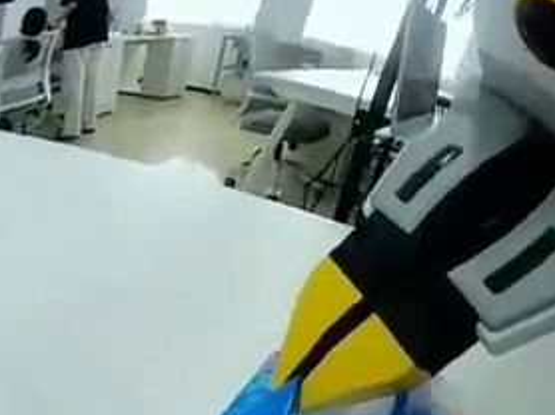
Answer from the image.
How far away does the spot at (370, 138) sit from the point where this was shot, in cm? 77.2 cm
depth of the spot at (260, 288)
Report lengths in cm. 42.3 cm
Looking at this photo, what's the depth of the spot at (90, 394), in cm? 27.4 cm
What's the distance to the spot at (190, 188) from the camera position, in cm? 62.1 cm
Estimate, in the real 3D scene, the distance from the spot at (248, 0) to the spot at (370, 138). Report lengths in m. 3.771 m
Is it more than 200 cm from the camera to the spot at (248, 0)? yes
